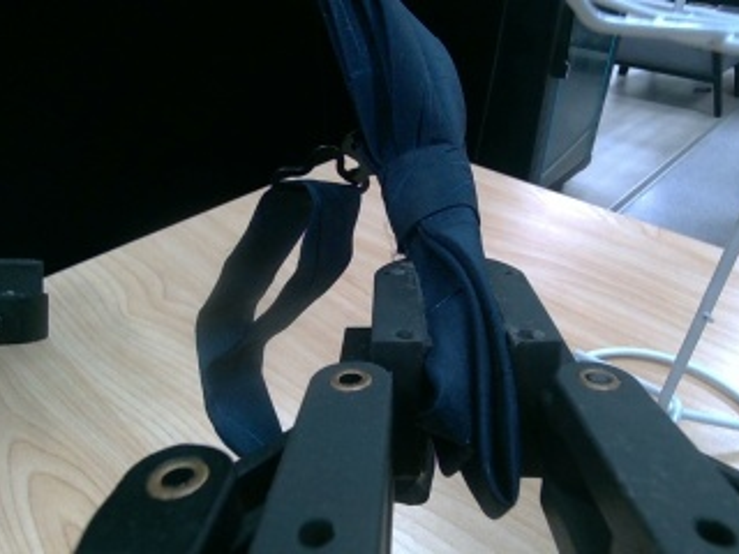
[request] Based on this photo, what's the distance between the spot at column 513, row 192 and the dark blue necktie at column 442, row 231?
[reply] 442 mm
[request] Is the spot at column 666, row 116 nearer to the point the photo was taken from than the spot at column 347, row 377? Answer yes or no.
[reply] no
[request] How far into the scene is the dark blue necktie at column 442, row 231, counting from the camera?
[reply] 87 mm
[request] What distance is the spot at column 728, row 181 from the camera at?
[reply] 1950 mm
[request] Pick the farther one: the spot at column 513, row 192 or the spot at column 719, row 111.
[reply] the spot at column 719, row 111
